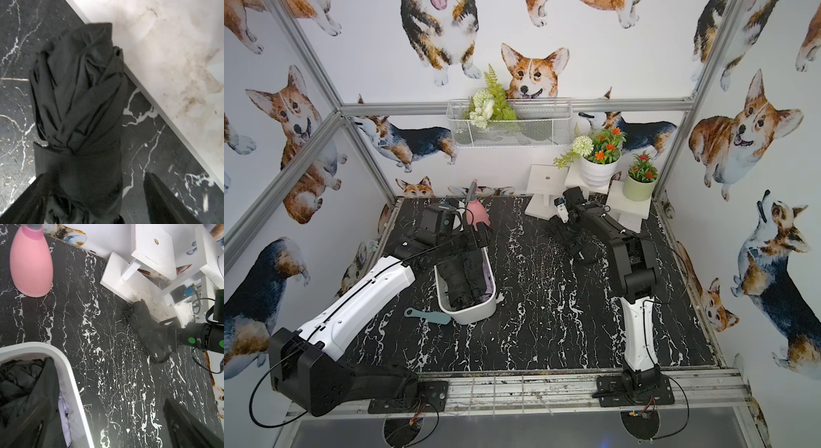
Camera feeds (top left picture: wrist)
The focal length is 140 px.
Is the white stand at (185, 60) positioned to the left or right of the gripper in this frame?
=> right
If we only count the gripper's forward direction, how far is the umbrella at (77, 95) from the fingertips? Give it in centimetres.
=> 1.4
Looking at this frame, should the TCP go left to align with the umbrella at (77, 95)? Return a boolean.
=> True
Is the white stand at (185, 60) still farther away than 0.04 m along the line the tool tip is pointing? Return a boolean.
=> True
